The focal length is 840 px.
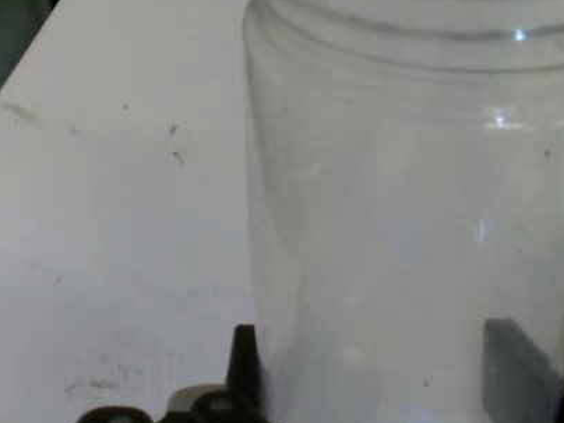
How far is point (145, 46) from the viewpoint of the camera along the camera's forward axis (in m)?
0.441

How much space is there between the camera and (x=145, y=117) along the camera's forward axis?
0.402m

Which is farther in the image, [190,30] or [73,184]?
[190,30]

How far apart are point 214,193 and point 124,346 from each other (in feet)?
0.283

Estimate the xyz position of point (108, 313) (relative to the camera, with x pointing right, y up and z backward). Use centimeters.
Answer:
(-6.7, -3.9, -32.2)

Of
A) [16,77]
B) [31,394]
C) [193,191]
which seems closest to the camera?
[31,394]

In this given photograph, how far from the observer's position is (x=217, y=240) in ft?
1.143

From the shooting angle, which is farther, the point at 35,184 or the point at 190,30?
the point at 190,30

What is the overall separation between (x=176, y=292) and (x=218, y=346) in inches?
1.22

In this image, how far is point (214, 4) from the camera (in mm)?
467

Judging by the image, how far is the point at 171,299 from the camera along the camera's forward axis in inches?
12.87

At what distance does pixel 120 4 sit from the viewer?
467 millimetres

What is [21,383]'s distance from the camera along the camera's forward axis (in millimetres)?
299

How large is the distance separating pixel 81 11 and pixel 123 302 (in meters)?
0.206

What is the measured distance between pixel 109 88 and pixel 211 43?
6.1cm

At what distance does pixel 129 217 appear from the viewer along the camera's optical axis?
0.357 meters

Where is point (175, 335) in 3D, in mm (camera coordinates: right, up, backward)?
(-40, -47, -315)

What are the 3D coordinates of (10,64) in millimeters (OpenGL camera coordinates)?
(-285, 154, -874)

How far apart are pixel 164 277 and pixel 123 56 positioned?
0.151 meters

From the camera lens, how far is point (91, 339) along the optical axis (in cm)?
31.3

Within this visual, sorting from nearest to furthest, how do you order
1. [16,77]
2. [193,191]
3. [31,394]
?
[31,394], [193,191], [16,77]

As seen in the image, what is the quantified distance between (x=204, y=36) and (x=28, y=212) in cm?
14.6

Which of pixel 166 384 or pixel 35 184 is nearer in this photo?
pixel 166 384
